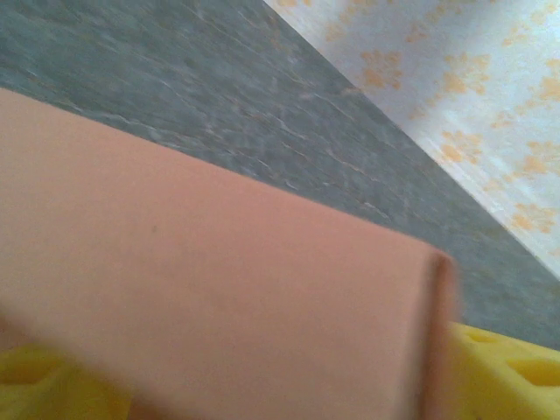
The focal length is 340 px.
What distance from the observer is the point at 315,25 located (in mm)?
411

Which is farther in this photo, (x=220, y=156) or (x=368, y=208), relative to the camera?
(x=368, y=208)

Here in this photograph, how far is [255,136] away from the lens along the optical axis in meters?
0.320

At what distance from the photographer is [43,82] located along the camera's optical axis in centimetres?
24.3

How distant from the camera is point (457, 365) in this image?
2.93 inches

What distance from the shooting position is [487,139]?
413mm

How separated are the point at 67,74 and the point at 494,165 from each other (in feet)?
1.533

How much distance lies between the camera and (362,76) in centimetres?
42.8

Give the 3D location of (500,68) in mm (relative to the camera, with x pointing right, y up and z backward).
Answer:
(228, 145, -356)

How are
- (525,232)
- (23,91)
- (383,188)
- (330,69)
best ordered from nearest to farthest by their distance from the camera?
(23,91)
(383,188)
(330,69)
(525,232)

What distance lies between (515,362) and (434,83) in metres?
0.392

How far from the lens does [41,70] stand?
24.5 cm

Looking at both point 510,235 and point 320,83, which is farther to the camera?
point 510,235

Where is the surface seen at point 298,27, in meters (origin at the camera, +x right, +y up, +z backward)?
(0.019, 0.222, -0.421)

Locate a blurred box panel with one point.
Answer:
[219,297]

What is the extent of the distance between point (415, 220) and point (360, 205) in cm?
8.1

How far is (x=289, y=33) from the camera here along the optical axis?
0.413 meters

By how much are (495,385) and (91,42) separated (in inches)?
13.08
